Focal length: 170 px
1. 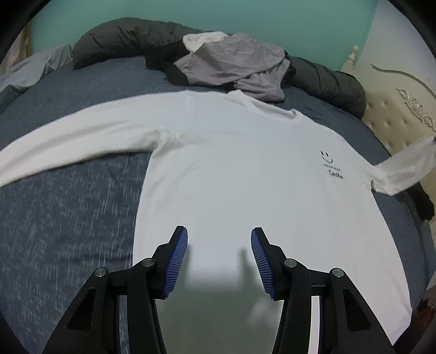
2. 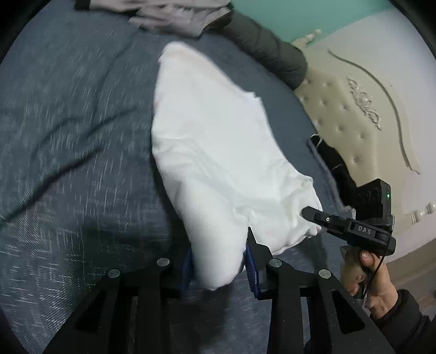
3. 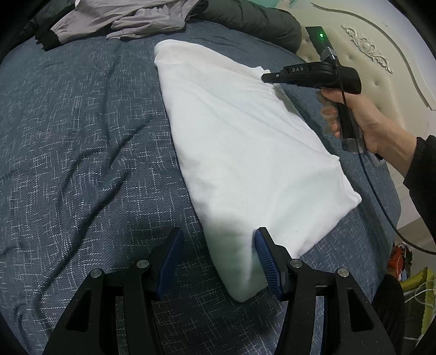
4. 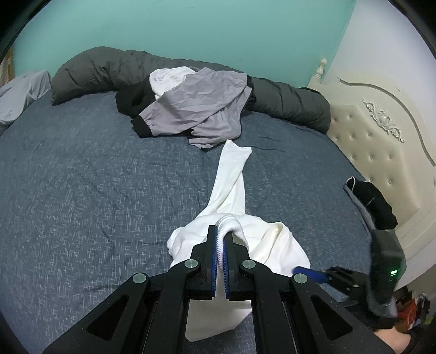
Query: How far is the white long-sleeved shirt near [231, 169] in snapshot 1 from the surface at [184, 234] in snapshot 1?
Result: 125 millimetres.
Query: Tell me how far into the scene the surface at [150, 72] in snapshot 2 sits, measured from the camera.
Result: 181 millimetres.
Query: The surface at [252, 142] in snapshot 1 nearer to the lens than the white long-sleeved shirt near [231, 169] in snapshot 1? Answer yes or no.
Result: No.
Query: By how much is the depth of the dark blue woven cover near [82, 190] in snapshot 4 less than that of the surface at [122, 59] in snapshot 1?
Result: 202 millimetres.
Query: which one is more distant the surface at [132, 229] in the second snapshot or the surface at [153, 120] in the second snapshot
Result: The surface at [153, 120] in the second snapshot.
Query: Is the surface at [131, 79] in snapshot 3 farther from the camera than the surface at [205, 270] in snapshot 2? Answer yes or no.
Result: Yes.
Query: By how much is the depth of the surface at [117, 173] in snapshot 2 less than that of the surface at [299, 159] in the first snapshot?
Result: 151 millimetres.
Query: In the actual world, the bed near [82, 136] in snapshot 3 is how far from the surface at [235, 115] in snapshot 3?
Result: 160 millimetres.
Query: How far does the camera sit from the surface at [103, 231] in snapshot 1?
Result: 134 millimetres.
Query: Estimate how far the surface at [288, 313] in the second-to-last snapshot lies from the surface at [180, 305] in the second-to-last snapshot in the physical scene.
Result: 79 millimetres.
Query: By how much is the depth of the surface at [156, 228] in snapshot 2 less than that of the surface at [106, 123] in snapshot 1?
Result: 76 millimetres.
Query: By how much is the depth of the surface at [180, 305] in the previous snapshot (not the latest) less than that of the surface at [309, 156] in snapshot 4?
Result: 637 millimetres.
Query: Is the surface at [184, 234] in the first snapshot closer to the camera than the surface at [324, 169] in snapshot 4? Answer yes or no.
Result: Yes.
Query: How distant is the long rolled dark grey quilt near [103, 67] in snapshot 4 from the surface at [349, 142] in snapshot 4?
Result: 1476 millimetres.
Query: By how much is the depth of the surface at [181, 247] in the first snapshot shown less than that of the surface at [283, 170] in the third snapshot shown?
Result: 54 millimetres.
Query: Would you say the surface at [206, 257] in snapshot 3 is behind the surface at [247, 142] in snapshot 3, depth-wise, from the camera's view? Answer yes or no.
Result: No.
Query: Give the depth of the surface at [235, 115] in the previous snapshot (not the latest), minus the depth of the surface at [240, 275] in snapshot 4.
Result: 97 millimetres.
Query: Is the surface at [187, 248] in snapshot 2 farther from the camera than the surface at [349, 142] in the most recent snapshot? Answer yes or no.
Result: No.
